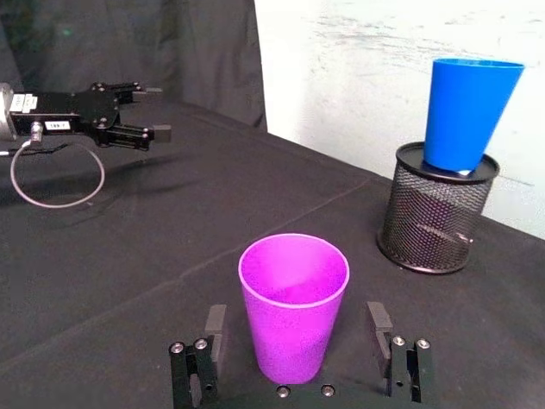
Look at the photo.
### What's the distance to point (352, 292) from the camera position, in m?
Approximately 0.289 m.

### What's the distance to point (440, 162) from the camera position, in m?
Approximately 0.282 m.

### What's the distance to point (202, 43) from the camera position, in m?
Approximately 0.841 m.

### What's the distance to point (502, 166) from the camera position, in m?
Approximately 0.605 m.

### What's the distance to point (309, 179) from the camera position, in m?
Approximately 0.483 m.

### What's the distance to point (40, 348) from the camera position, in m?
Approximately 0.236 m.

